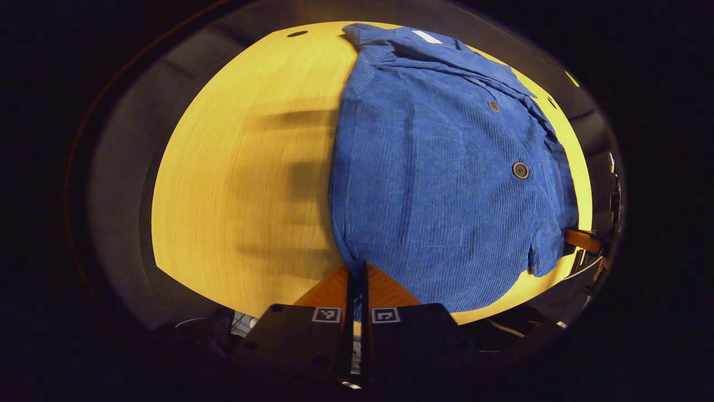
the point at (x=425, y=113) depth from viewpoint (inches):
6.1
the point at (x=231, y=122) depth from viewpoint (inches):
6.7
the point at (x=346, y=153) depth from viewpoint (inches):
6.1
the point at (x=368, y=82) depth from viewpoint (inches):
6.4
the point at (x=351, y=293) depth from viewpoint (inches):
3.9
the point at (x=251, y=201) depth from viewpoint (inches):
6.2
